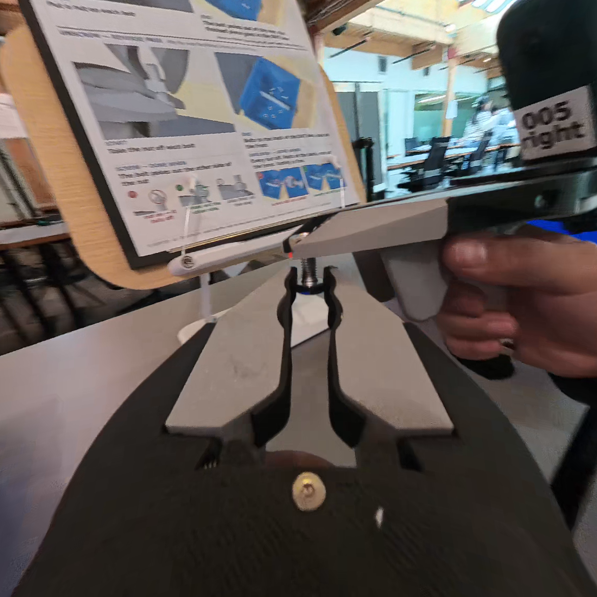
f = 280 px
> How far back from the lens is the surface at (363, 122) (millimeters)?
The depth is 818 millimeters.
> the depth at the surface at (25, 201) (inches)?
It's 119 inches away.
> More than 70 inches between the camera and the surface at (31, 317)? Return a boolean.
True
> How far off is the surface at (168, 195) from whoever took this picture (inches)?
I'd estimate 11 inches.
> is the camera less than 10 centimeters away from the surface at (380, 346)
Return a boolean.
True
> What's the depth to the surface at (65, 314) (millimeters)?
It's about 2421 millimeters away.
